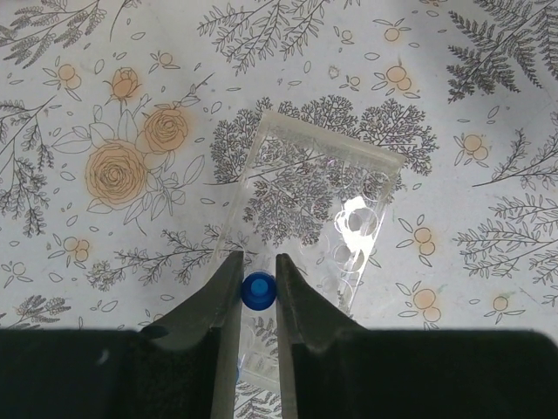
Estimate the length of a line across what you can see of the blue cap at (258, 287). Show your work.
Actual size ≈ 1.4 cm
Edge pixels: (258, 271), (258, 310)
Size in the image = 310 − 271 = 39 px
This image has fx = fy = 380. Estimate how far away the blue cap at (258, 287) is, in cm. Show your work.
Distance = focal length × actual size / size in the image = 380 × 1.4 / 39 = 13.6 cm
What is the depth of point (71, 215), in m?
0.230
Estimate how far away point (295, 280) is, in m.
0.112
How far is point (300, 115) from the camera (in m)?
0.224
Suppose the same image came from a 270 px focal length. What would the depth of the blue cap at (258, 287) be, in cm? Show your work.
Distance = focal length × actual size / size in the image = 270 × 1.4 / 39 = 9.7 cm
